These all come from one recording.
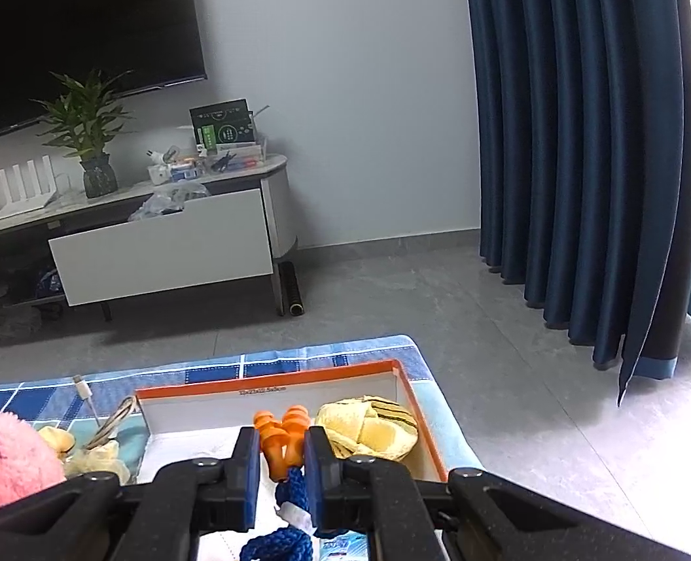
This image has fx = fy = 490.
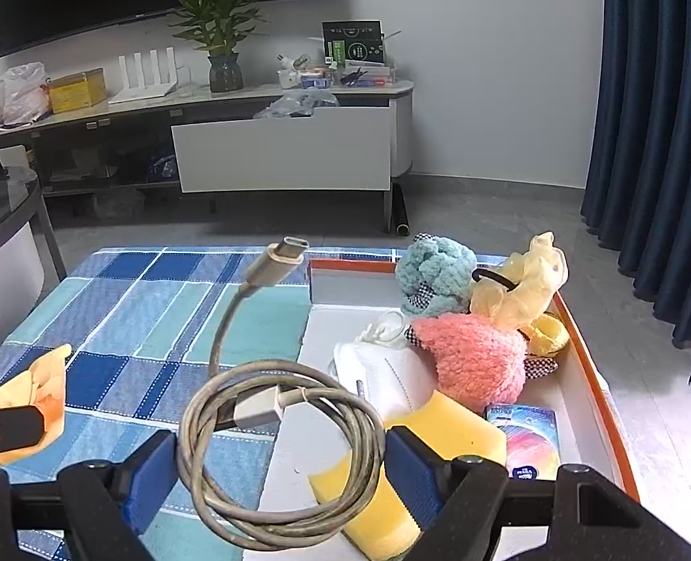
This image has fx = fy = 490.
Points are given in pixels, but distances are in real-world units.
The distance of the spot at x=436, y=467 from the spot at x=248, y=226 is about 1399mm.
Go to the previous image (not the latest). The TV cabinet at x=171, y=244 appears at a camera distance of 1133mm.
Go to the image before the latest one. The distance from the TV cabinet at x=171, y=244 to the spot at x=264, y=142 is 456mm.
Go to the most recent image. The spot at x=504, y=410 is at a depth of 298mm.
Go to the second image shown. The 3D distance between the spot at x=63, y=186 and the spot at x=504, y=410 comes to 1514mm.
